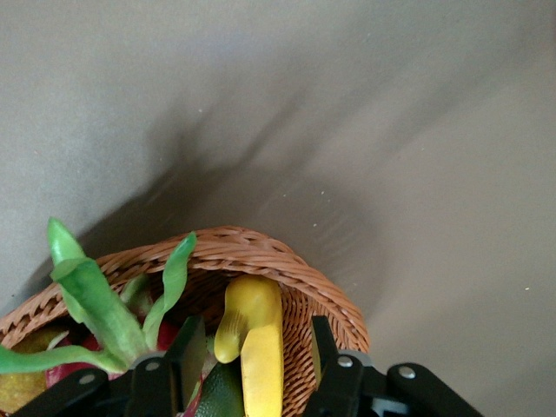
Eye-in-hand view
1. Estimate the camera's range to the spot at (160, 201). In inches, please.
9.7
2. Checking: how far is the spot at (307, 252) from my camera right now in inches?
11.1
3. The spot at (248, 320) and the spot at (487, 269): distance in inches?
9.6
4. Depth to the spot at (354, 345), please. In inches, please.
9.6
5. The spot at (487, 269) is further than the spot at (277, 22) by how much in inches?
4.7
